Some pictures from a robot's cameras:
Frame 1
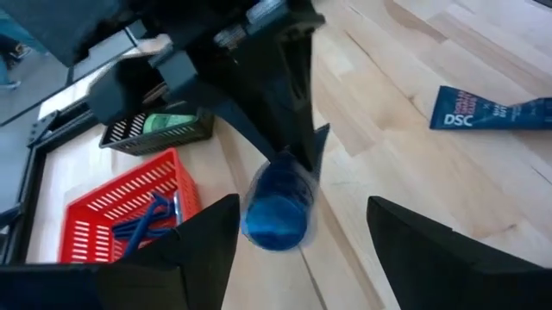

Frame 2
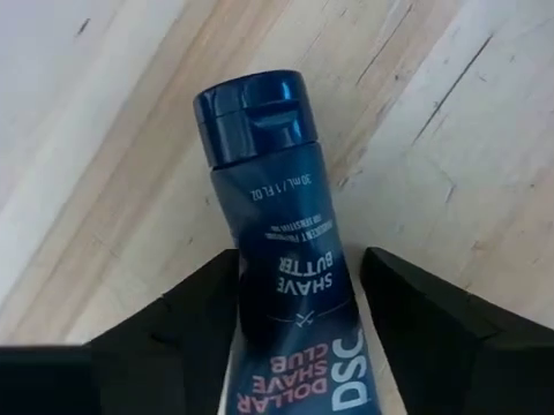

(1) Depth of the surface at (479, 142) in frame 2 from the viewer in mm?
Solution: Roughly 98 mm.
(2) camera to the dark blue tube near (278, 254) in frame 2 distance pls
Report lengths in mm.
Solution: Roughly 84 mm.
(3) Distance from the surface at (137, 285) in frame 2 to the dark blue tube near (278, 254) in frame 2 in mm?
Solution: Roughly 50 mm.
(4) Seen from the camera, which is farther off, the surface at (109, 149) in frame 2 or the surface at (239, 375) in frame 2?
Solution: The surface at (109, 149) in frame 2.
